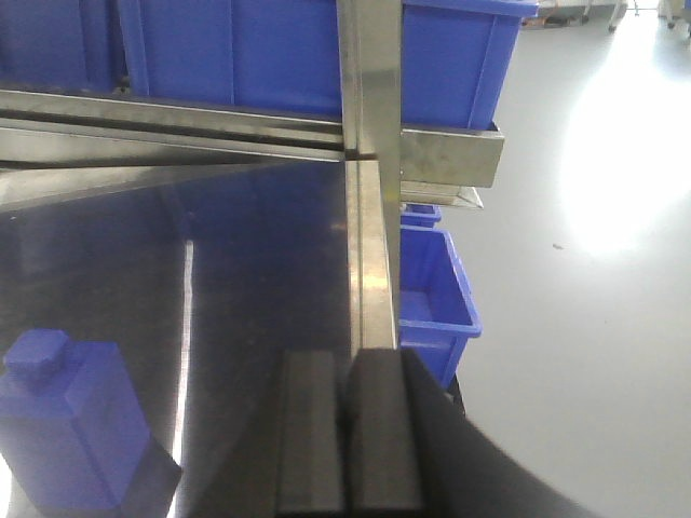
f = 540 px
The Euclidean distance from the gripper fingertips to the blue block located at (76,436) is 153 mm.
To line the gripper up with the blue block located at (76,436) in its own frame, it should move 107 mm to the left and 80 mm down.
